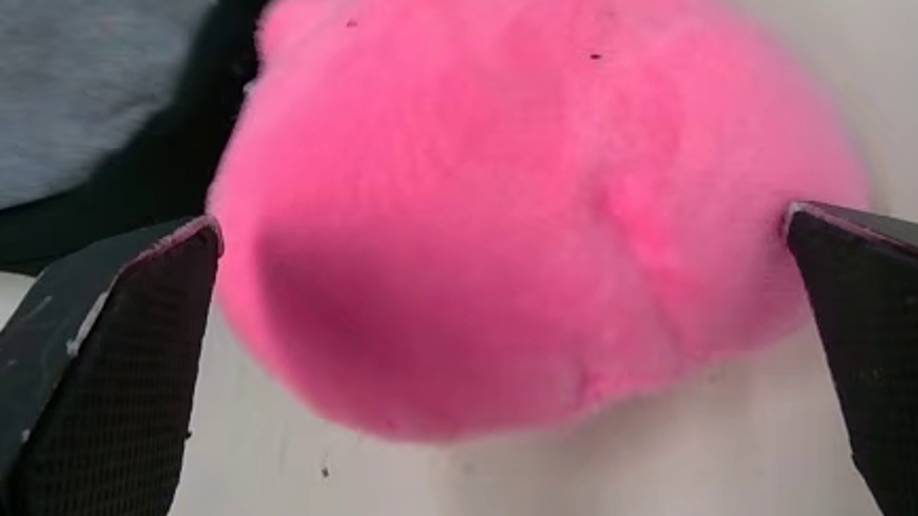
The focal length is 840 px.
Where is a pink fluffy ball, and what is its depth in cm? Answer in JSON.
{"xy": [536, 231], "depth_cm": 10.4}
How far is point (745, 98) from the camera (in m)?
0.11
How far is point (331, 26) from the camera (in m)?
0.12
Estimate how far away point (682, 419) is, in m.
0.12
